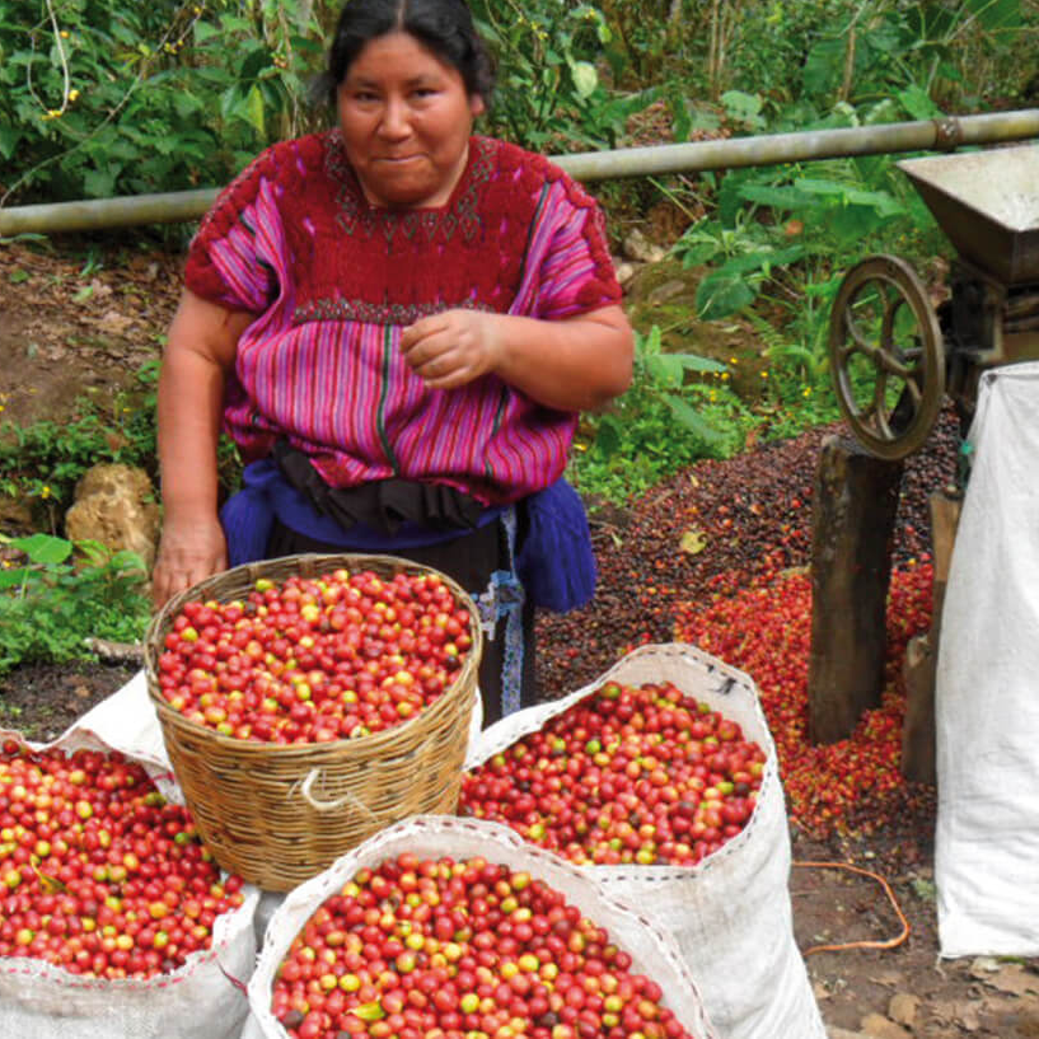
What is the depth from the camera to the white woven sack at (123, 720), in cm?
231.8
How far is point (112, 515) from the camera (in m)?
4.137
